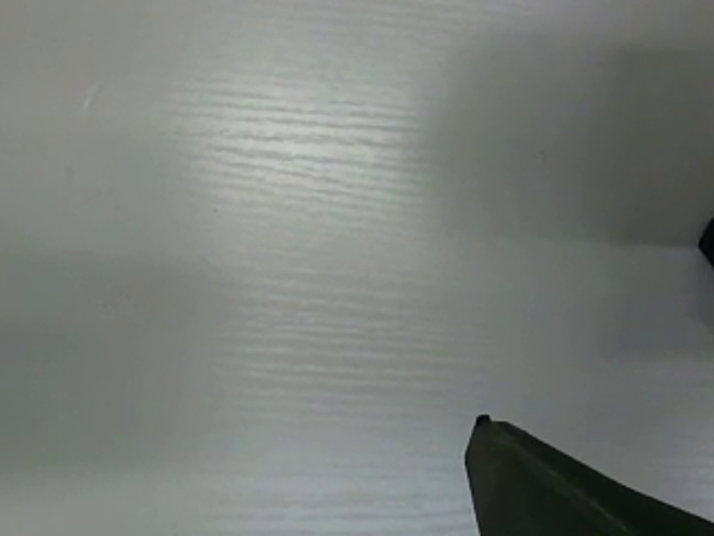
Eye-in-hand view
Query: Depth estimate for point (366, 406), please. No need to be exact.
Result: approx. 27 centimetres
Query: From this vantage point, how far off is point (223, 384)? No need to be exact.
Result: approx. 25 centimetres
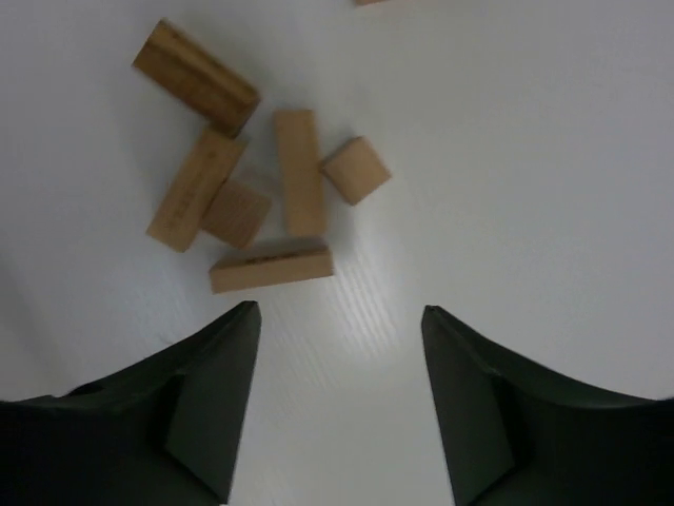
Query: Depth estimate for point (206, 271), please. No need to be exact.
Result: approx. 27 centimetres
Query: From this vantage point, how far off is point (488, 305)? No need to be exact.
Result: approx. 30 centimetres
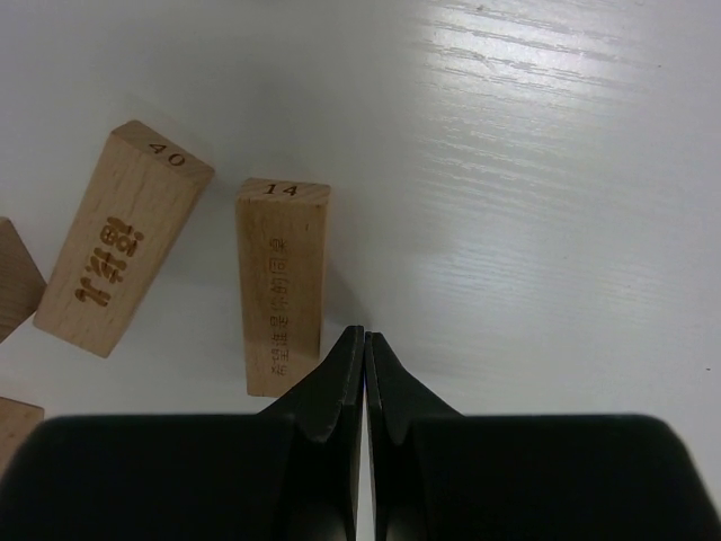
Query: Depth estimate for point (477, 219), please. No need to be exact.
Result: approx. 13 centimetres
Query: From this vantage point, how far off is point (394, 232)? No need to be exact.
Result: approx. 14 centimetres
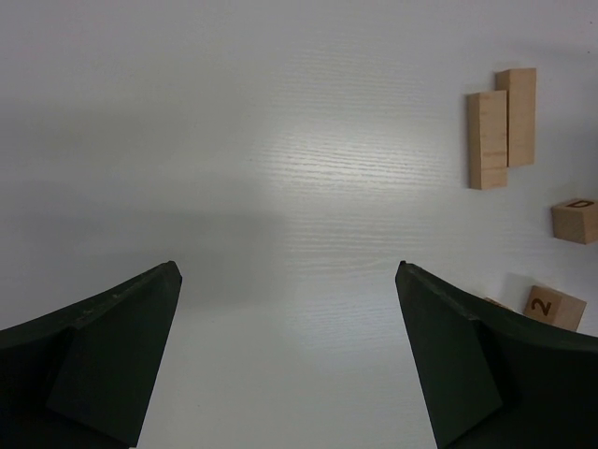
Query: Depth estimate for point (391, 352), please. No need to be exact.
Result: approx. 31 centimetres
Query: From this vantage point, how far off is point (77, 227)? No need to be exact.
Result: approx. 24 centimetres
